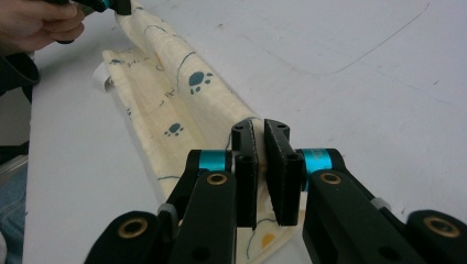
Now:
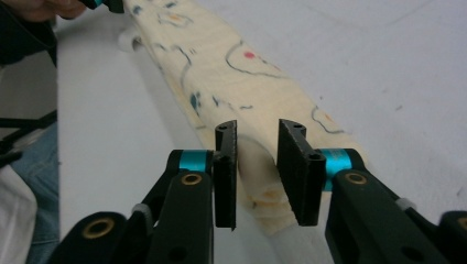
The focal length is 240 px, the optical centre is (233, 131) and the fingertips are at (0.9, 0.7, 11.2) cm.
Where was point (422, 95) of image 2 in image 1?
[362, 144]
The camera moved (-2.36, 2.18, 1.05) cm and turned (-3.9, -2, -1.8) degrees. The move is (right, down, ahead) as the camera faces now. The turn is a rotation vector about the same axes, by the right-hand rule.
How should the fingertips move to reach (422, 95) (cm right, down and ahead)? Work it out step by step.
Match in image 1: (362, 144)
Lens distortion: small
With the camera's turn undone = (362, 144) rotated by (3.9, 2, 1.8) degrees = (373, 132)
Disparity in x = 373 − 422 = -49 px
Pixels from centre = 373 − 233 = 140 px
Depth = (focal length × move right − pixels from centre × move ahead) ÷ disparity = (240 × (-2.36) − 140 × 1.05) ÷ (-49) = (-566.4 − 147) ÷ (-49) = -713.4 ÷ (-49) = 14.6 cm
Right of the camera = (x − centre x) × depth ÷ focal length = (422 − 233) × 14.6 ÷ 240 = 11.5 cm
Down from the camera = (y − centre y) × depth ÷ focal length = (95 − 131) × 14.6 ÷ 240 = -2.2 cm
From the fingertips = (right, down, depth) − fingertips = (11.5, -2.2, 14.6) − (0.9, 0.7, 11.2) = (10.6, -2.9, 3.4) cm
Between the fingers? no
